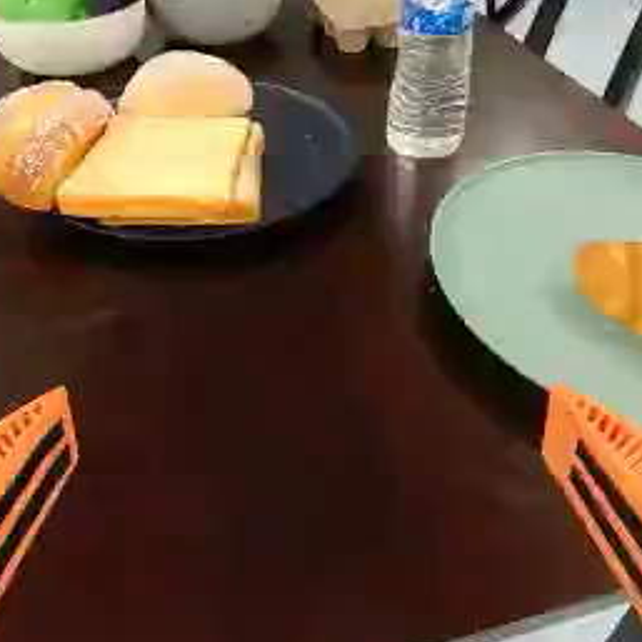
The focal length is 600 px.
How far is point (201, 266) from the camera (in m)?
0.37
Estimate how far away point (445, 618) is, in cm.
21.9
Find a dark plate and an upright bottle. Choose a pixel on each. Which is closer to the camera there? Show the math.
Dark plate: pixel (325, 158), depth ≈ 46.5 cm
Upright bottle: pixel (433, 48), depth ≈ 42.2 cm
Comparison: 42.2 < 46.5
Answer: upright bottle
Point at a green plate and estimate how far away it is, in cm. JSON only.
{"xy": [510, 256], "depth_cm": 37.0}
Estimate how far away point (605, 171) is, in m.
0.44
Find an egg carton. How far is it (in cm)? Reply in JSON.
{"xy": [355, 3], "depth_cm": 61.7}
